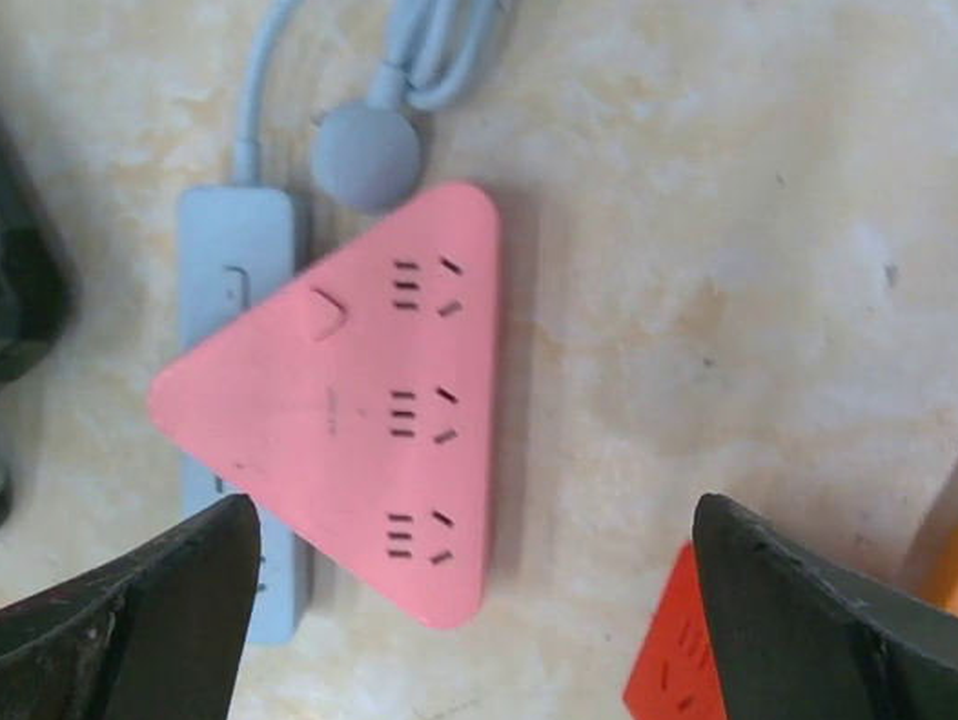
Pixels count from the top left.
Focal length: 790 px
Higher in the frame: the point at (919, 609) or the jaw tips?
the jaw tips

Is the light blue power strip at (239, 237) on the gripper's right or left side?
left

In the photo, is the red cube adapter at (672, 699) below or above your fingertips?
below

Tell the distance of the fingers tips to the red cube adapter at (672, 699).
109 mm

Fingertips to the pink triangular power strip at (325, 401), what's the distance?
125 mm

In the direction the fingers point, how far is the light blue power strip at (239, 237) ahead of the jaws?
147 mm

